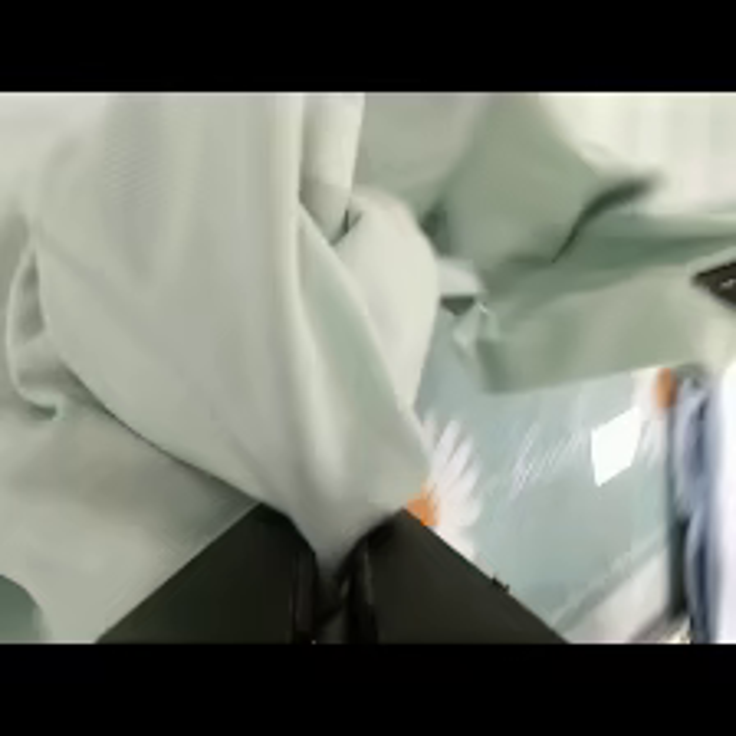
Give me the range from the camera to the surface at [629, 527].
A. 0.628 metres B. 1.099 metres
A
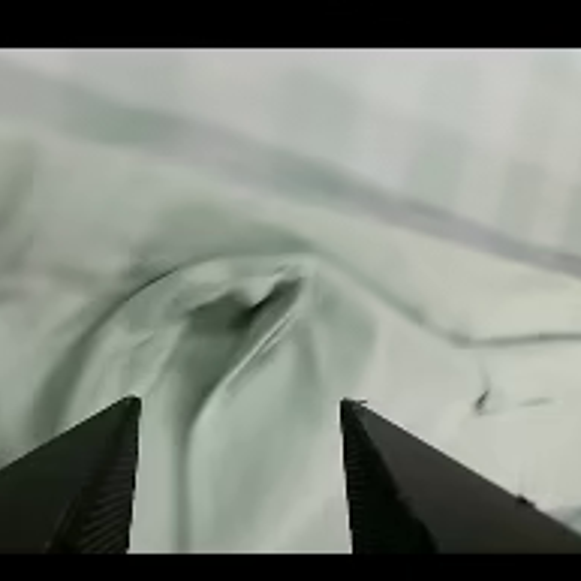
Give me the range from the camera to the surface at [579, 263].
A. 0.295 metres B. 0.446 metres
B
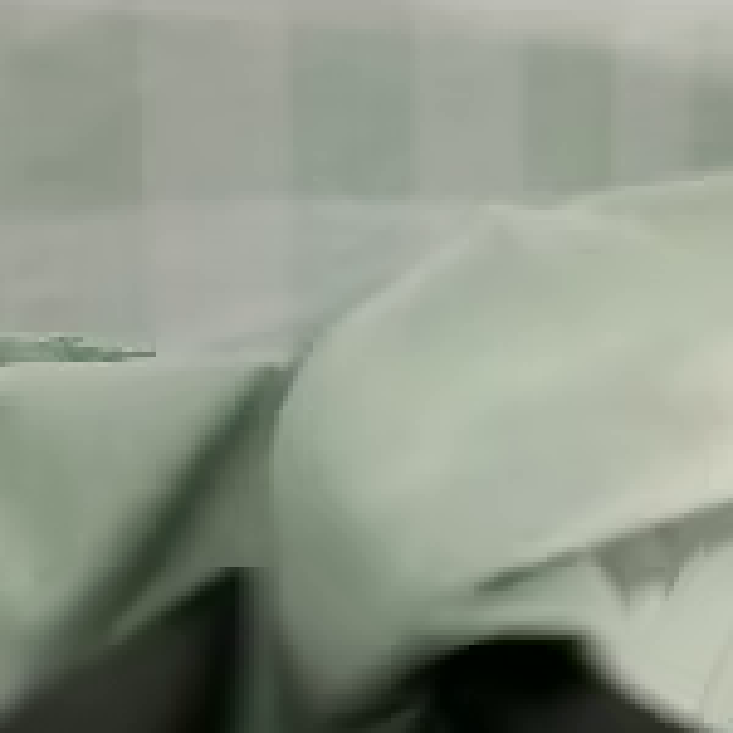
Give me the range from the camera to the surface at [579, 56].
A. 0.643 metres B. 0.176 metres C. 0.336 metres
C
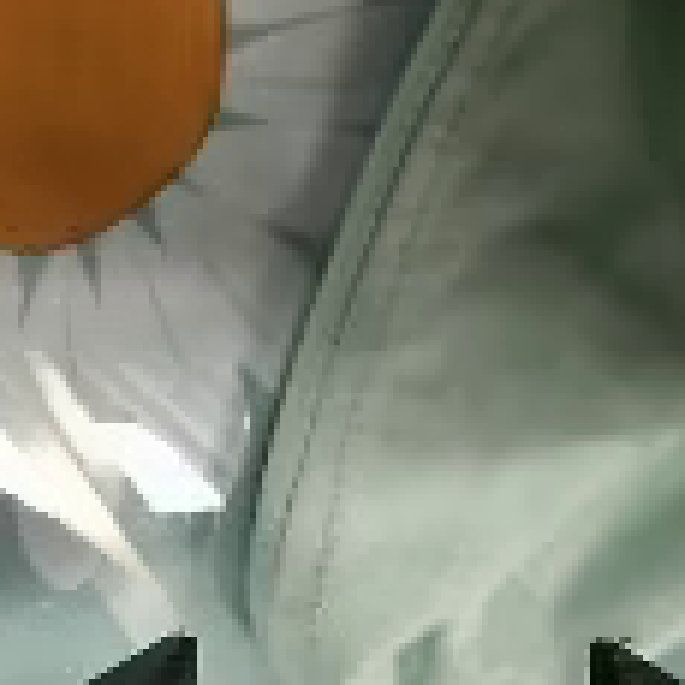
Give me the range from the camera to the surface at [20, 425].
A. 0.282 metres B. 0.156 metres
B
